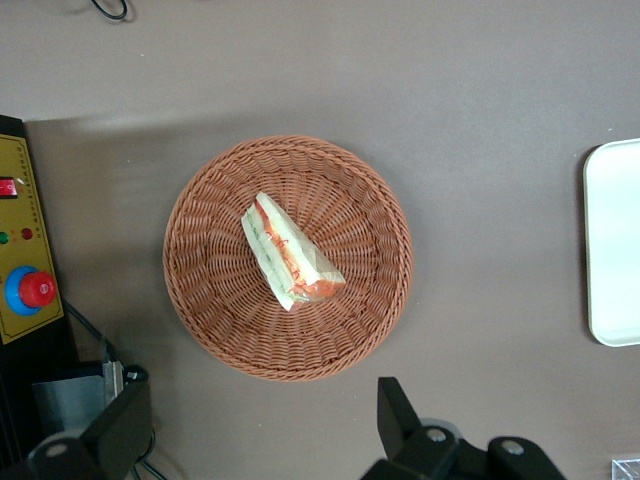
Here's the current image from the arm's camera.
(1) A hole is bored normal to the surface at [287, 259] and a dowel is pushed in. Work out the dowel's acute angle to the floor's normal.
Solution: 43°
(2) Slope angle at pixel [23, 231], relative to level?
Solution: 86°
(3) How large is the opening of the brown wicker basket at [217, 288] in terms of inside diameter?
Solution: 27 centimeters
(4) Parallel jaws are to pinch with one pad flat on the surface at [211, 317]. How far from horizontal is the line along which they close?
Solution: 32°
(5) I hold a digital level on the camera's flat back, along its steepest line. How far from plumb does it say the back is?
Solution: 82°
